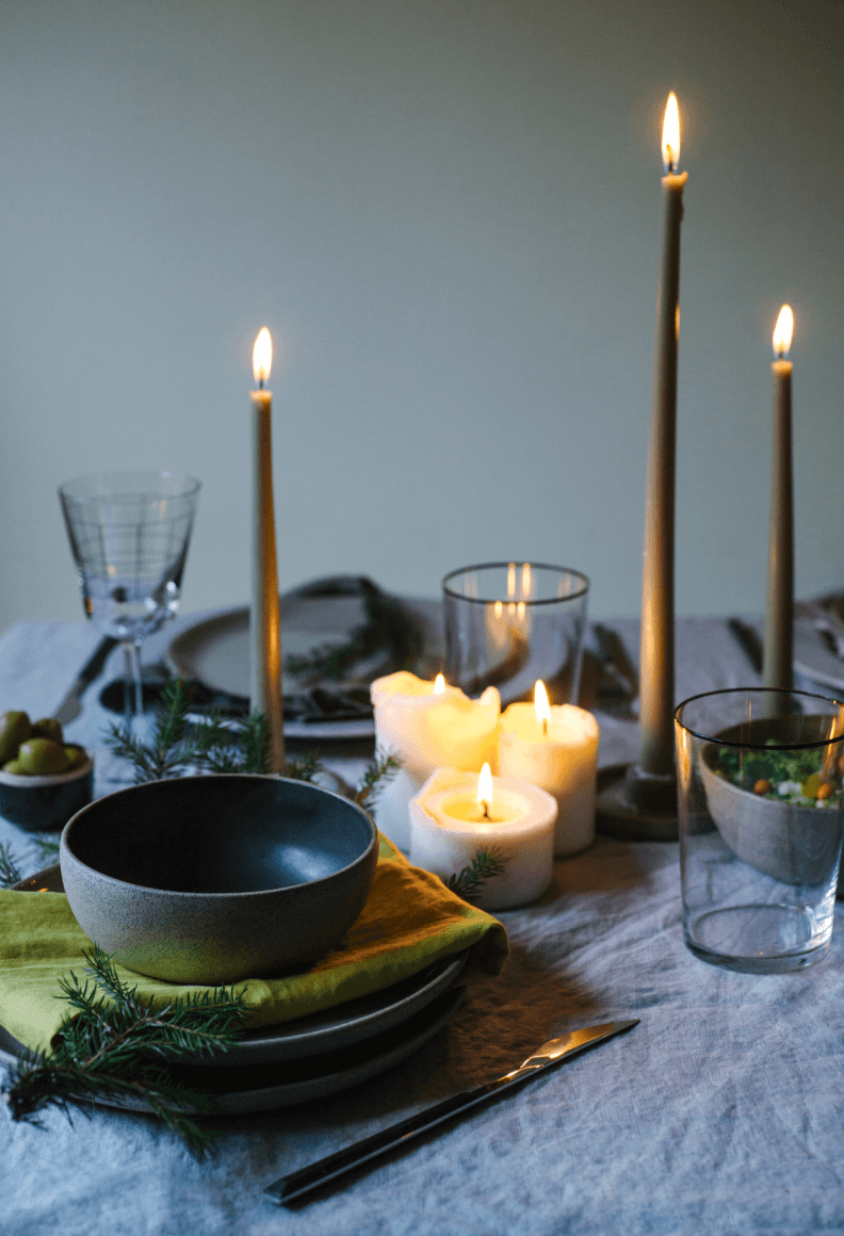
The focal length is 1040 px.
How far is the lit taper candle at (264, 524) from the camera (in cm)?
60.6
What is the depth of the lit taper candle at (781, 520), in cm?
64.2
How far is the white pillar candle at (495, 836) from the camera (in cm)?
54.7
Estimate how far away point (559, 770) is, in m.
0.608
